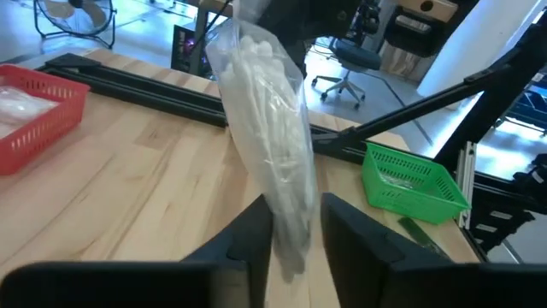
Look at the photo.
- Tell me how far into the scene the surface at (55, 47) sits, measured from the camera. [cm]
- About 232.2 centimetres.
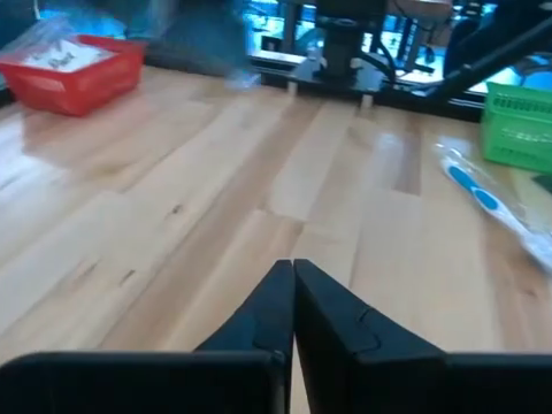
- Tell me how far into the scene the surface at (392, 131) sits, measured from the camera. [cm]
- About 45.9 centimetres.
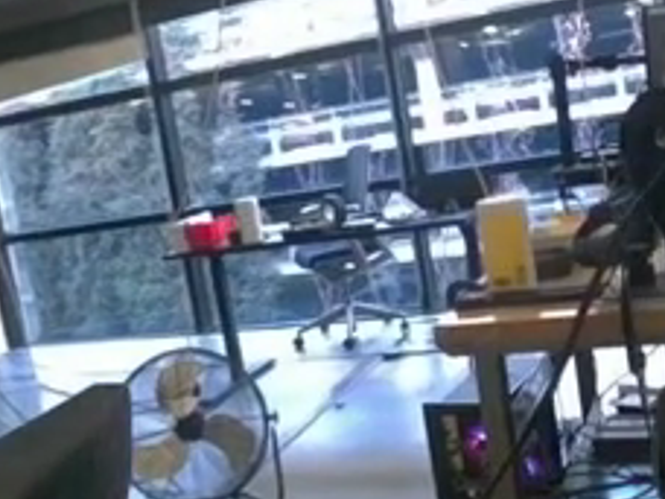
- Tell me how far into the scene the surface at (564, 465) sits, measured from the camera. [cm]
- About 259.4 centimetres.
